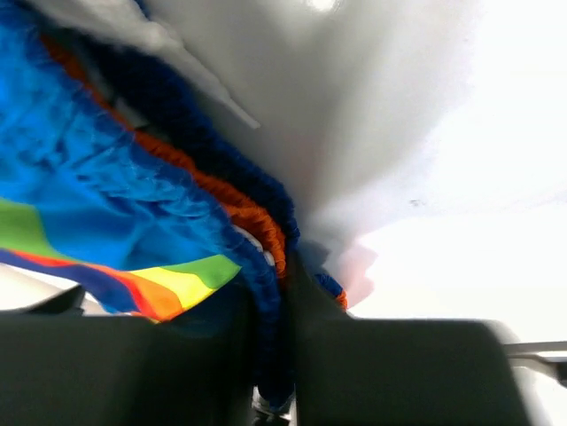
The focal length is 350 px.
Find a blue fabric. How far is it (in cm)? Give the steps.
Location: (151, 86)
Endpoints: (106, 45), (295, 220)
Apparent size = sqrt((295 - 106)**2 + (220 - 45)**2) = 258 px
Actual size ~ 8.0 cm
Distance = focal length * actual size / apparent size = 350 * 8.0 / 258 = 10.9 cm
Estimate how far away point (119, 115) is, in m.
0.101
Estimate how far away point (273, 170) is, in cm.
12.2
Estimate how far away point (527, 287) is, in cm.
13.4
